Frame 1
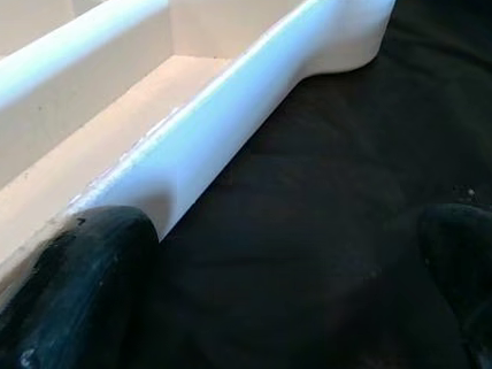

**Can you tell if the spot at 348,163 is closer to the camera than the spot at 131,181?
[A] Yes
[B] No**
B

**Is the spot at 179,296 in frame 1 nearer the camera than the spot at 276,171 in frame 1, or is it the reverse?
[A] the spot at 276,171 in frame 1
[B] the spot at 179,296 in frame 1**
B

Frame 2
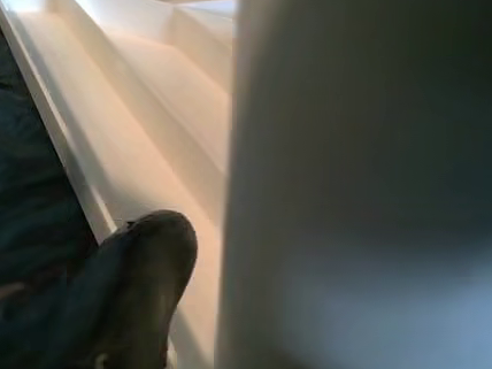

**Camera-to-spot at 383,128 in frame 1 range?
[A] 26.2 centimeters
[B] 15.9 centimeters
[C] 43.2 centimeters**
B

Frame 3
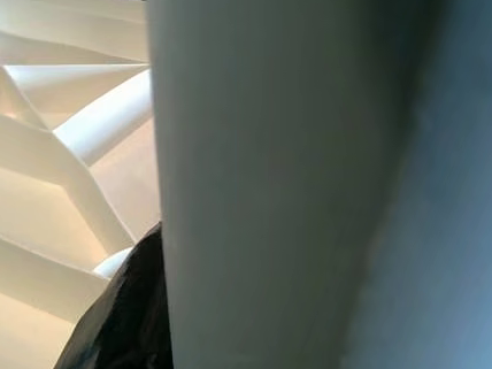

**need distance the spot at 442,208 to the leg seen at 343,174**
1.1 centimeters.

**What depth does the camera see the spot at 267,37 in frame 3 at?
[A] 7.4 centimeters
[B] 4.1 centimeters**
B

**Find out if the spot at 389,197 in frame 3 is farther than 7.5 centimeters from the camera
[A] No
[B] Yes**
A

